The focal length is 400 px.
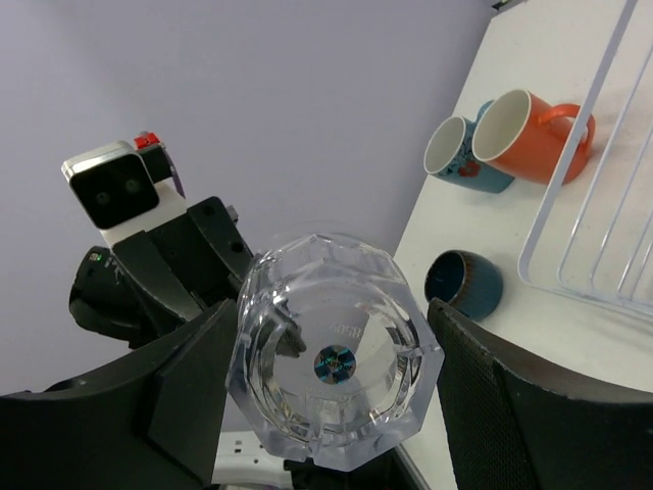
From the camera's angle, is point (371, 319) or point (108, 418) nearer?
point (108, 418)

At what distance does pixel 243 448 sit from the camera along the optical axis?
49.7cm

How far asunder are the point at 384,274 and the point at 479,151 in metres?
0.361

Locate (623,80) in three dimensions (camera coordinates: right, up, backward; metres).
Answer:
(0.306, 0.181, -0.419)

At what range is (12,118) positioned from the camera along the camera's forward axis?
58.9cm

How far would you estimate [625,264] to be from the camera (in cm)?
35.4

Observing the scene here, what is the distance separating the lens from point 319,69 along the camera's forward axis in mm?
693

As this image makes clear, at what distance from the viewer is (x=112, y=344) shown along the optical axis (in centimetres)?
69.3

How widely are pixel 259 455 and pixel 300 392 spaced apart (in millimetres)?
428

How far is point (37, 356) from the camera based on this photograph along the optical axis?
0.663 m

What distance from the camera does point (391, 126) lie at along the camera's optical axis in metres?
0.749

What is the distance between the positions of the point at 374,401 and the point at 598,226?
36.9cm

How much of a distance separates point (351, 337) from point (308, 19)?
68.7 cm

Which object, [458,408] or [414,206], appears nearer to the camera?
[458,408]

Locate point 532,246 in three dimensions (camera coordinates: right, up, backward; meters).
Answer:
(0.156, 0.004, -0.316)

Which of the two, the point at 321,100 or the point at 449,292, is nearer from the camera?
the point at 449,292

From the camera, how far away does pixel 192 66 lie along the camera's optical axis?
639 mm

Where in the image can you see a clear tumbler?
(337, 408)
